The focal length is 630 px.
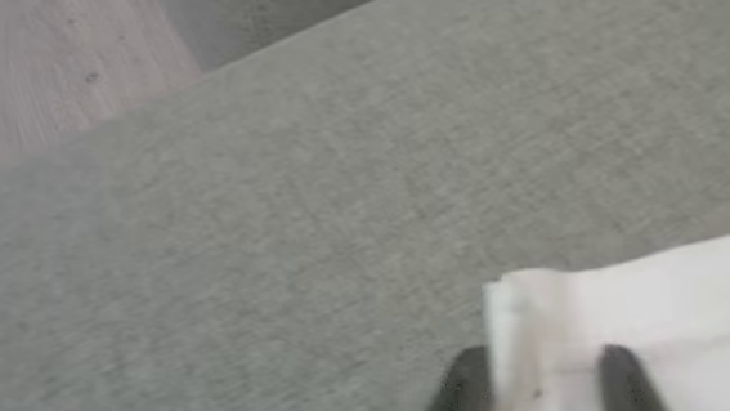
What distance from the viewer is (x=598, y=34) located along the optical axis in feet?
0.45

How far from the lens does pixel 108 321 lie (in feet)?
0.41

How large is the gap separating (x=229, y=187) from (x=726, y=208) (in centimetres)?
9.6

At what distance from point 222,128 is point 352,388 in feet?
0.22

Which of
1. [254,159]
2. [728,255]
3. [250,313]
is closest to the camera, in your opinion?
[728,255]

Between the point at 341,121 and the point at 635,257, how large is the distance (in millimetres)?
67

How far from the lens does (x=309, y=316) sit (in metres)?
0.12

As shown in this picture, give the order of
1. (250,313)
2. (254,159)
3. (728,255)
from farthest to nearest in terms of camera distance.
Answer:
(254,159), (250,313), (728,255)

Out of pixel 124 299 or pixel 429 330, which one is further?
pixel 124 299

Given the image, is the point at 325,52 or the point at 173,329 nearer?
the point at 173,329

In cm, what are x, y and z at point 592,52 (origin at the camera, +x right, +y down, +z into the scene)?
(4.8, -3.3, 13.3)

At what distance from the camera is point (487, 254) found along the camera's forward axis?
113 millimetres

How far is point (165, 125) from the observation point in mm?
154

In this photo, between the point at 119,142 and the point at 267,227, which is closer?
the point at 267,227

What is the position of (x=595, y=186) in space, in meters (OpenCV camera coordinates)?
(0.043, -0.004, 0.115)

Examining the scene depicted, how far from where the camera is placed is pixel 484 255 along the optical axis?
0.11 meters

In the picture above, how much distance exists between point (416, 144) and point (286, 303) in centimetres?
4.0

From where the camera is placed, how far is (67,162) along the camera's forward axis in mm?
156

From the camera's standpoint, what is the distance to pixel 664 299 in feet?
0.31

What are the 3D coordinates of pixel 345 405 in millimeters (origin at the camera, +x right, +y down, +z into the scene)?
(-4, 33, 105)

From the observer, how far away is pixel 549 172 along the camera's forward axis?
0.12 metres

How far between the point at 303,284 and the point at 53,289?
0.05 meters

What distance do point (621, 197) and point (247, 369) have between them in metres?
0.07
